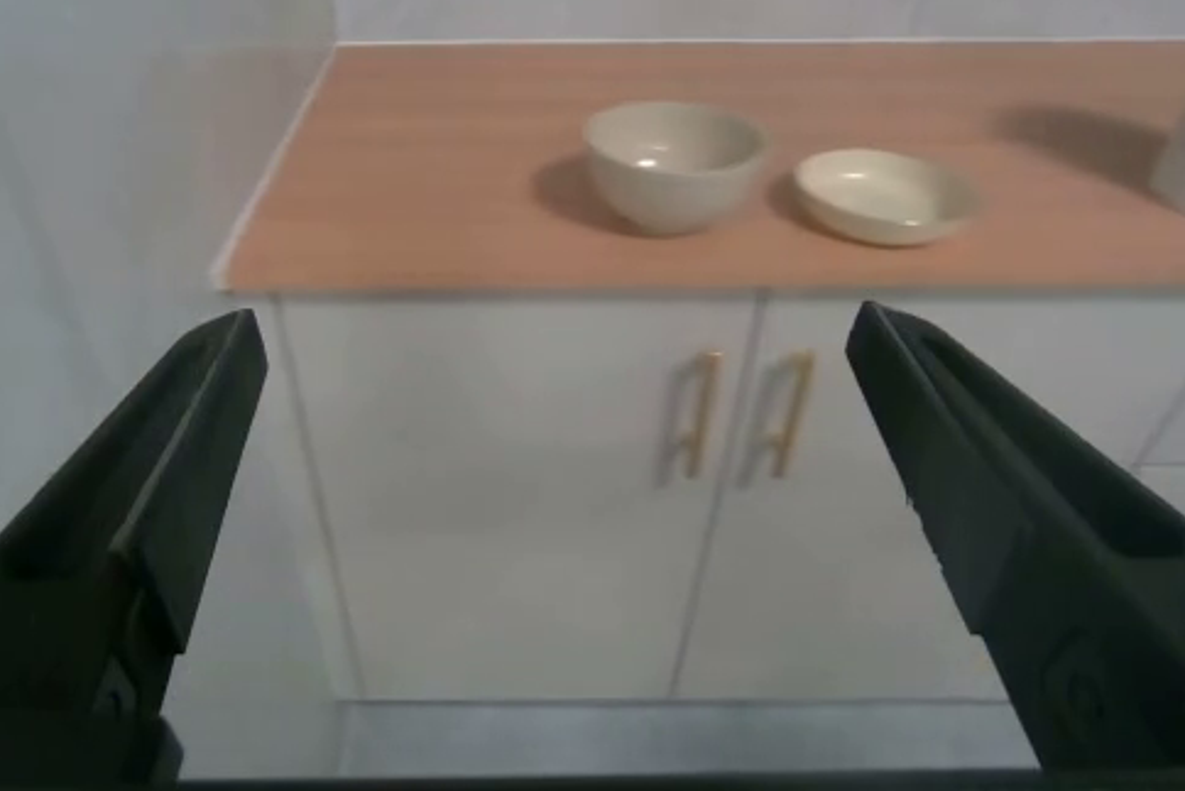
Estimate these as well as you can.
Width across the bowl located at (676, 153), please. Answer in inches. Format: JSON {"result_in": 4.9}
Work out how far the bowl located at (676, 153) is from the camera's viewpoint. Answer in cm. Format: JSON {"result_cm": 68.1}
